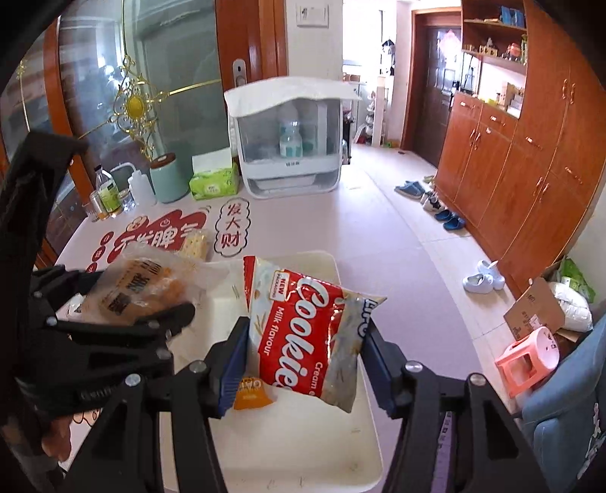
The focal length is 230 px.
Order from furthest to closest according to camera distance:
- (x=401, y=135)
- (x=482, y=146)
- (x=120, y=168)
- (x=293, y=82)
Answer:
(x=401, y=135) > (x=482, y=146) > (x=120, y=168) > (x=293, y=82)

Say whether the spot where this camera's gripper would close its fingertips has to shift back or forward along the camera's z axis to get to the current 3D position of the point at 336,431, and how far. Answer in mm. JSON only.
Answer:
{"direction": "forward", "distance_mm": 108}

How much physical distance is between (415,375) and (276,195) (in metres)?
0.57

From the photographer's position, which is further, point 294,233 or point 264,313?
point 294,233

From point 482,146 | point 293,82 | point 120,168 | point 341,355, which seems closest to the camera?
point 341,355

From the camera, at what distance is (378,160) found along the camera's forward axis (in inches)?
96.85

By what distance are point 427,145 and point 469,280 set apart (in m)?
2.08

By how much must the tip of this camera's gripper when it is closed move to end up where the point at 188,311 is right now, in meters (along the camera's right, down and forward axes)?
(-0.080, -0.002, 0.012)

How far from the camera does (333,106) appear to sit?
434mm

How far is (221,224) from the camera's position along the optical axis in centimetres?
52.8

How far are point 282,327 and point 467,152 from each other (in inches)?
80.18

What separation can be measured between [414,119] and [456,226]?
5.971 ft

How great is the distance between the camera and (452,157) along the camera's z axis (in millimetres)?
1560

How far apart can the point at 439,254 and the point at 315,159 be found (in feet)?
4.36

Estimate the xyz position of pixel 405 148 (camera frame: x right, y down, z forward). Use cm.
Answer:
(141.7, -156.8, 274.8)

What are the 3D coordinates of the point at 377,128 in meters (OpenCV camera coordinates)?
(0.996, -1.784, 2.639)

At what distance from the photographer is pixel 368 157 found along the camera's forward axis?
250.4cm

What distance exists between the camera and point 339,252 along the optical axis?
45.5 cm

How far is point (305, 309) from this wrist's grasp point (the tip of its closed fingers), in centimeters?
3.2

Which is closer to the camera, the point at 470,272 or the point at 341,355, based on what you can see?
the point at 341,355

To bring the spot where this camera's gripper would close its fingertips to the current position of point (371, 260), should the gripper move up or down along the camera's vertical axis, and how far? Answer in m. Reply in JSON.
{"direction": "up", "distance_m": 0.038}

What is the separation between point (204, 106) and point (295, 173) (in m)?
0.38

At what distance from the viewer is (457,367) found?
0.28 meters

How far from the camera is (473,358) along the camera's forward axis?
285 mm

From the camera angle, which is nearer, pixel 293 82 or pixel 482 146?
pixel 293 82

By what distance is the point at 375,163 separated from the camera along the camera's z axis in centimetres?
240.0

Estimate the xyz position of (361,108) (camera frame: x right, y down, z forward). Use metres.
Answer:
(0.770, -2.049, 2.555)
